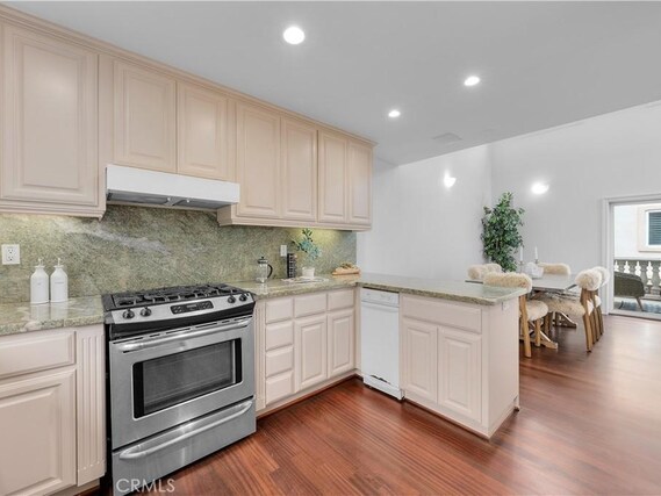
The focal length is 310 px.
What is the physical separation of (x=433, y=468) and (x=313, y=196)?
2193 mm

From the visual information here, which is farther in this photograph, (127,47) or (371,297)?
(371,297)

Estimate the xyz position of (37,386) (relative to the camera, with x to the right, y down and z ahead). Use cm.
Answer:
(-133, 63, 135)

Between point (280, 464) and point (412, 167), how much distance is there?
4.33 metres

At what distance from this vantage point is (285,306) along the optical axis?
7.59ft

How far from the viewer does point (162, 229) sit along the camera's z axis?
2.29 meters

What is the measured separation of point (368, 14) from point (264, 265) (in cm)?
193

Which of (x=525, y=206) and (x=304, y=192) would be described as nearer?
(x=304, y=192)

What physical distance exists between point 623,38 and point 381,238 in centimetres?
289

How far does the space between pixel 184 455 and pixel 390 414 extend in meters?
1.42

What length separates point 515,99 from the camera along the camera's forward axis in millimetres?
2509

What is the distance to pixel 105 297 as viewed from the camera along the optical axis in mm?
1843

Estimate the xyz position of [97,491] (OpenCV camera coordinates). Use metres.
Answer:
(-1.23, 1.28, 1.58)

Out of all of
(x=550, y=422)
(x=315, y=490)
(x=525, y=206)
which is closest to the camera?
(x=315, y=490)

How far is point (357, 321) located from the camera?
9.32 feet

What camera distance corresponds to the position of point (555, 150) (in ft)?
20.0

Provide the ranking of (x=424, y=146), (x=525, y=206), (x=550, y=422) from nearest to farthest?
(x=550, y=422), (x=424, y=146), (x=525, y=206)

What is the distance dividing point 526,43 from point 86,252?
297 centimetres

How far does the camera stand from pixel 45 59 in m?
1.60

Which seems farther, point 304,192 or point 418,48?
point 304,192

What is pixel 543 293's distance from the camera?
4.37 meters

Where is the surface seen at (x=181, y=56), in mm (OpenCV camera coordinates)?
(-932, -1196, 1899)

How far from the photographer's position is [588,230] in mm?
5724
